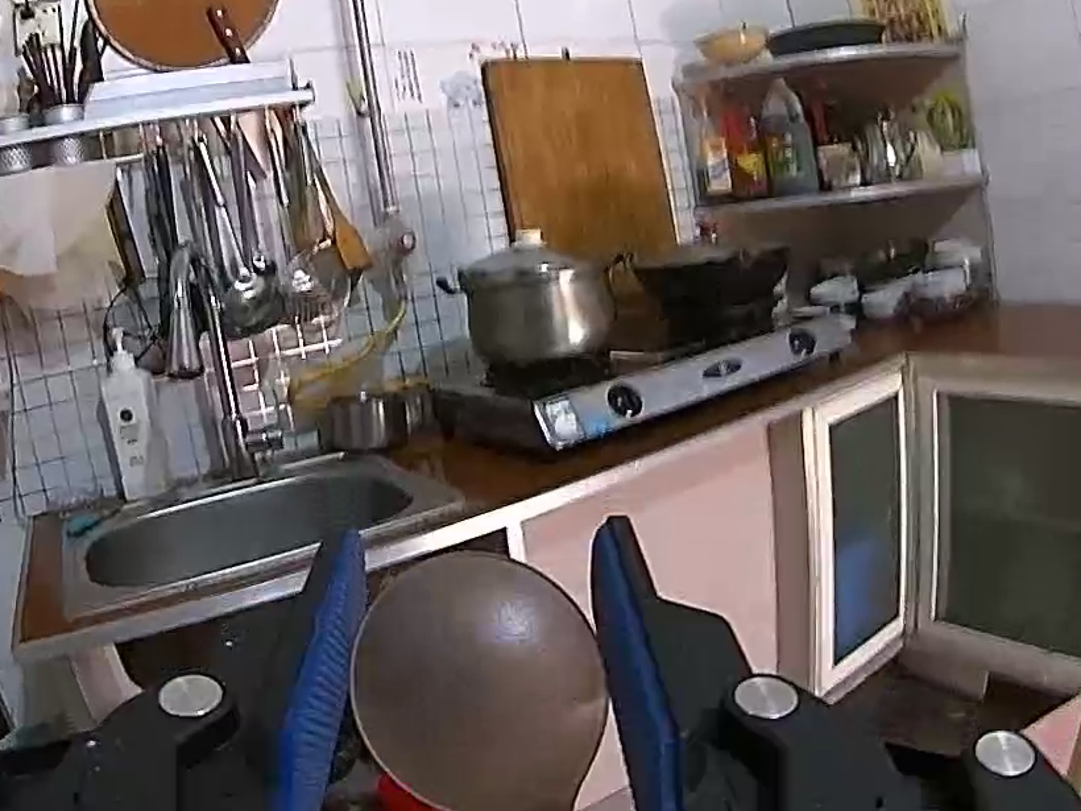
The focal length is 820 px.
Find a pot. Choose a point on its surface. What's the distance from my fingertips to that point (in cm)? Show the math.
Where the fingertips would meet: pixel (472, 558), depth ≈ 13.1 cm
Pot: pixel (537, 306), depth ≈ 125.8 cm
Ahead = object depth - fingertip depth = 125.8 - 13.1 = 112.7 cm
Right of the fingertips ≈ 9.8 cm
Down from the fingertips ≈ -9.5 cm
Straight-line distance = sqrt(ahead^2 + right^2 + down^2) = sqrt(112.7^2 + 9.8^2 + (-9.5)^2) = 113.5 cm
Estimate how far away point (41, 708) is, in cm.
125.9
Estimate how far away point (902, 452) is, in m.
1.456
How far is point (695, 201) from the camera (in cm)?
192.5
